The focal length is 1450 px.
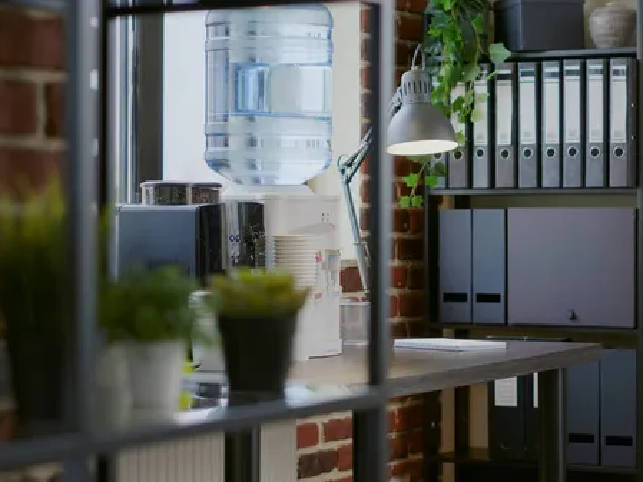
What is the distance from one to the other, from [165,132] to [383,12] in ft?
6.98

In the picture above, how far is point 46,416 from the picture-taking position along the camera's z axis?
1306 mm

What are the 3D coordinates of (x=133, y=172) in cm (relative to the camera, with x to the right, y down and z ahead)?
(-49, -18, 374)

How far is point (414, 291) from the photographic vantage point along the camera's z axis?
4.48 metres

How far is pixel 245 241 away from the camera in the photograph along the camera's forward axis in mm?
2865

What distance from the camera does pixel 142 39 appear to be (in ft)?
12.4

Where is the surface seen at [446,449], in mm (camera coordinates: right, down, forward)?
(391, 657, 4539)

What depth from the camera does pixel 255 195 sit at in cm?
306

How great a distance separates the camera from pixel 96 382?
1.40m

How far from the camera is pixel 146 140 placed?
12.4ft

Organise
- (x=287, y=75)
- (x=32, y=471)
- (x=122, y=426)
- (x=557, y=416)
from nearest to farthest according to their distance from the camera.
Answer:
(x=122, y=426)
(x=32, y=471)
(x=557, y=416)
(x=287, y=75)

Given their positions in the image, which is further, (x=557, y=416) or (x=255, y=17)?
(x=255, y=17)

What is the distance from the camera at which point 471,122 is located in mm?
4320

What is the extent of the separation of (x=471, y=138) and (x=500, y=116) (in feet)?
0.36

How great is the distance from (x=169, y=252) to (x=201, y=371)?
43cm

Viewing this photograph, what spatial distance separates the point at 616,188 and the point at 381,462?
2600 millimetres

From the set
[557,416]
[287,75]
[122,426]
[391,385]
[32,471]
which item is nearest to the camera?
[122,426]

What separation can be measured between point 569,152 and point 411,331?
2.43ft

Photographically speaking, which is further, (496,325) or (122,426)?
(496,325)

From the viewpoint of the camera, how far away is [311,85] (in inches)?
159

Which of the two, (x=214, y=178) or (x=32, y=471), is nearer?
(x=32, y=471)

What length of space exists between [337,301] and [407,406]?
1.54 meters

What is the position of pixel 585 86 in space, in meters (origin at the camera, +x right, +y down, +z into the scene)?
(0.77, -0.45, 4.20)
